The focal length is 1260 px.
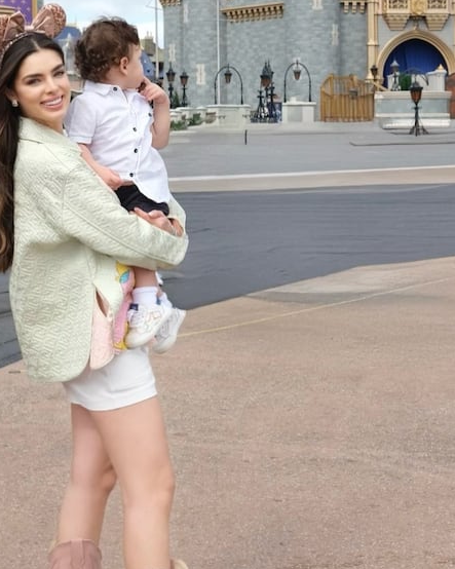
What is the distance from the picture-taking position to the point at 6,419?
6636 millimetres

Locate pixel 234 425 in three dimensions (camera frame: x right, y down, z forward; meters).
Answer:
(0.04, 0.72, 6.45)

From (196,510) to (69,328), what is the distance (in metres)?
1.86

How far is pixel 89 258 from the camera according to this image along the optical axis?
3.41m

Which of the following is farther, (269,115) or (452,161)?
(269,115)

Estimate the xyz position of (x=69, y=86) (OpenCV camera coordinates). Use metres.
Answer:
(-0.44, -0.55, 3.50)

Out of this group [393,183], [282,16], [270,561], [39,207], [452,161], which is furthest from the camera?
[282,16]

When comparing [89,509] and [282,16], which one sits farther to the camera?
[282,16]

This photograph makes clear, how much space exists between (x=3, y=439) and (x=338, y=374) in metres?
2.34

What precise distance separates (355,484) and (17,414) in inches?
84.6

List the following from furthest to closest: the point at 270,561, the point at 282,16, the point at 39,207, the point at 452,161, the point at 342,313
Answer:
the point at 282,16, the point at 452,161, the point at 342,313, the point at 270,561, the point at 39,207

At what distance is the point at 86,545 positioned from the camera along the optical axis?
355 centimetres

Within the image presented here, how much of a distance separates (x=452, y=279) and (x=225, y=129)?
44.5m

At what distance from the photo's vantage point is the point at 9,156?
11.3 ft

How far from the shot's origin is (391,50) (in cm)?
7294

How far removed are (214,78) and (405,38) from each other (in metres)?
11.9

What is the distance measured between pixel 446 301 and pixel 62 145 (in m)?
8.02

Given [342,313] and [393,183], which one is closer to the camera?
[342,313]

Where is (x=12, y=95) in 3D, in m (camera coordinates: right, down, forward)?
(-0.59, -0.52, 3.44)

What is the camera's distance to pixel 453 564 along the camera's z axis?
4.42m

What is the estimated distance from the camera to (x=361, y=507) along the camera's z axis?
5077mm

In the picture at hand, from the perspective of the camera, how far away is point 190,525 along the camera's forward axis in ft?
16.0

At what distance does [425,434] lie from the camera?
6.25 metres
